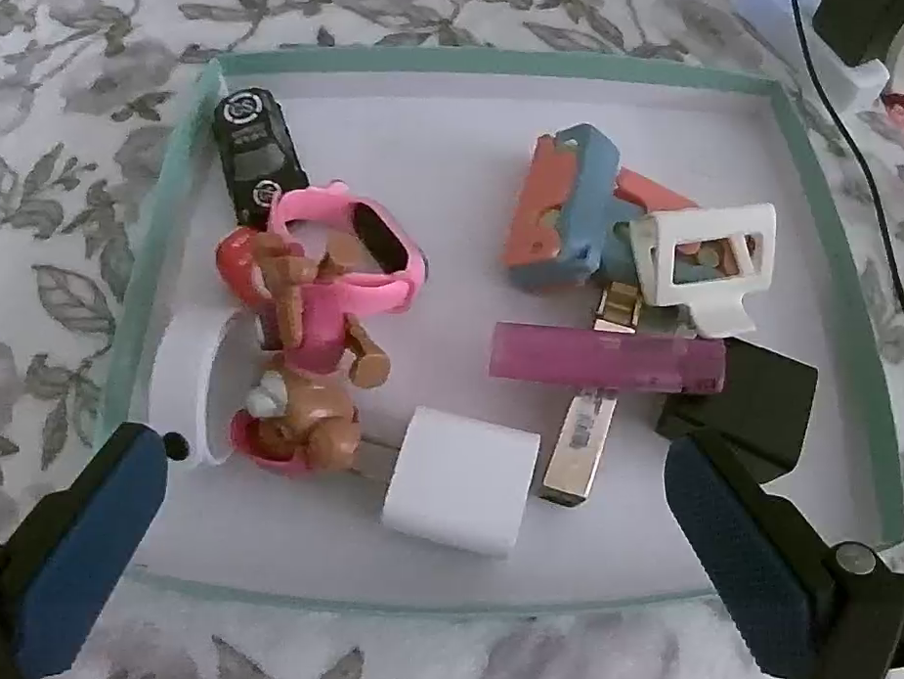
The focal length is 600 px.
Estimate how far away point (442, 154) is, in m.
0.268
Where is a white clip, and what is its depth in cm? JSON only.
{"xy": [717, 311], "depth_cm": 19.4}
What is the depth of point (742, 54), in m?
0.311
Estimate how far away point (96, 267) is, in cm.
24.6
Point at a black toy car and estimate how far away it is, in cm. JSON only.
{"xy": [255, 148], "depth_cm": 23.9}
